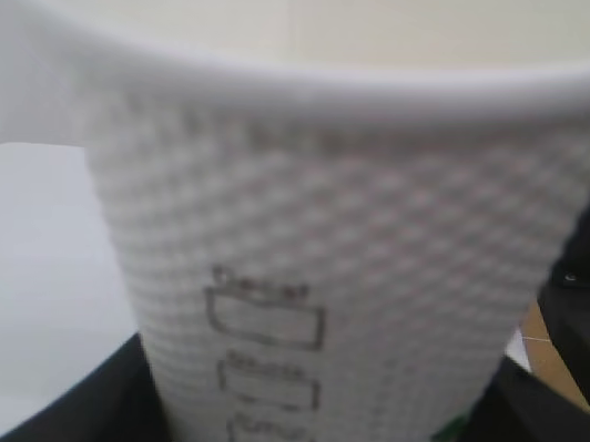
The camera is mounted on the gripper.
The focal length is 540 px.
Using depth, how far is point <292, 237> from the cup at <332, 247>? Approximately 0.5 cm
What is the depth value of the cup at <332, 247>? Approximately 6.2 cm
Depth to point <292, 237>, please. Approximately 6.1 cm
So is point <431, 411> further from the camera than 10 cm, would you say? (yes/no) No
